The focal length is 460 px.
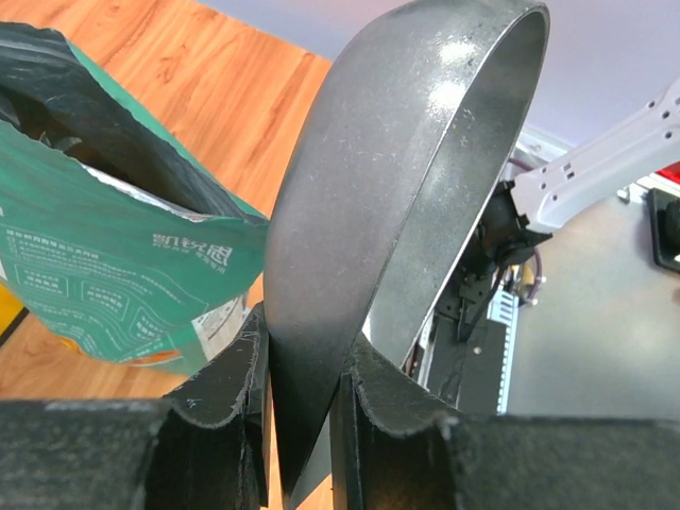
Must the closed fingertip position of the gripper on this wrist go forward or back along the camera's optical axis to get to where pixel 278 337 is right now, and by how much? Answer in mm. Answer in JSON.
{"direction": "back", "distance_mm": 41}

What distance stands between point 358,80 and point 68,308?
0.282 meters

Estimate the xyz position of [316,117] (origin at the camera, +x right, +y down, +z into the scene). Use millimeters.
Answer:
(-5, -30, 102)

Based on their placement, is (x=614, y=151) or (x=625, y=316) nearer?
(x=614, y=151)

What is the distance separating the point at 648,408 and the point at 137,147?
0.721 meters

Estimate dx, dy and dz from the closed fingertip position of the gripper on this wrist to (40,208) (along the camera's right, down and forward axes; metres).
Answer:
(-0.131, -0.041, 0.059)

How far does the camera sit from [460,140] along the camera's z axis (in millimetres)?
194

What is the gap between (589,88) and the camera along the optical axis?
2.429 ft

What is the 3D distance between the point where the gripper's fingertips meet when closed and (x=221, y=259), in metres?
0.093

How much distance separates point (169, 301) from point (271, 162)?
0.416 metres

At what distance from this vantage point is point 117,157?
26.1 cm

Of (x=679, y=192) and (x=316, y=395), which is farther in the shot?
(x=679, y=192)

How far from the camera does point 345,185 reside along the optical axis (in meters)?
0.094

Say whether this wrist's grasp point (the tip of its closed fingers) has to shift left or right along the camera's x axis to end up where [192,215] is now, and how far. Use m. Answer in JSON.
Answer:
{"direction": "left", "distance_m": 0.047}

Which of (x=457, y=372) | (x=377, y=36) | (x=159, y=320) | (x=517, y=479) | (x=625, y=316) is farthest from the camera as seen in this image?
(x=625, y=316)

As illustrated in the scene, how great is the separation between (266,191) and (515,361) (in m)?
0.403

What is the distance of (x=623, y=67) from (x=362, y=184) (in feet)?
2.552

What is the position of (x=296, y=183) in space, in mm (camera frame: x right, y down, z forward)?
(-10, -16, 102)

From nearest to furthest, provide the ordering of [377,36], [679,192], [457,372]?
[377,36] < [457,372] < [679,192]

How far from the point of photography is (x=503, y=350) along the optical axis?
62.2 cm

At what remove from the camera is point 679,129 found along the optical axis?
408mm

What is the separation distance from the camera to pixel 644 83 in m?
0.708

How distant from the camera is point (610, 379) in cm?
65.2

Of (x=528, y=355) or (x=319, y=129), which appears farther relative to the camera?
(x=528, y=355)

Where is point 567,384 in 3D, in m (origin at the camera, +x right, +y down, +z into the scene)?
(0.303, 0.173, 0.630)

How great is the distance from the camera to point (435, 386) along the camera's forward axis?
0.573 m

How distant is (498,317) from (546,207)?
0.629 ft
